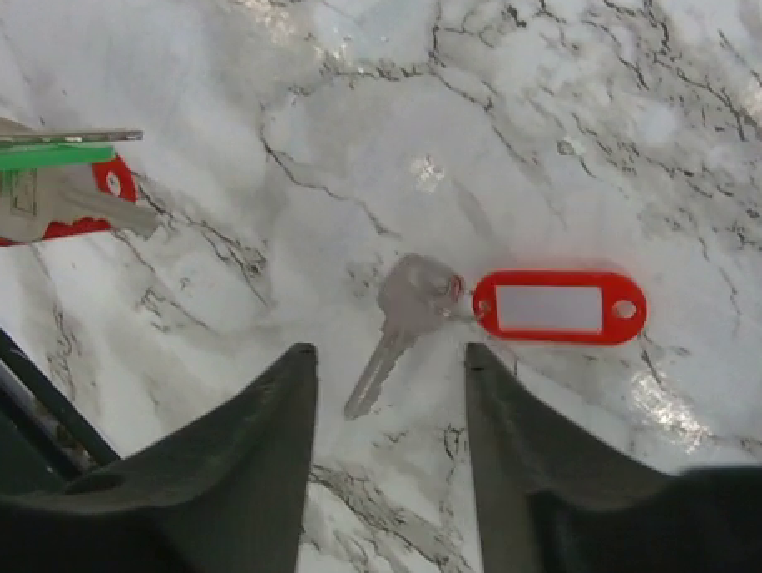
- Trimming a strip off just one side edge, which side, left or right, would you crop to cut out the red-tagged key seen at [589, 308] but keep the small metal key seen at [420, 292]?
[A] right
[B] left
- [A]
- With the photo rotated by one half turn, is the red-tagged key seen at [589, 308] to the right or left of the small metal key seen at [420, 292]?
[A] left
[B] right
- [A]
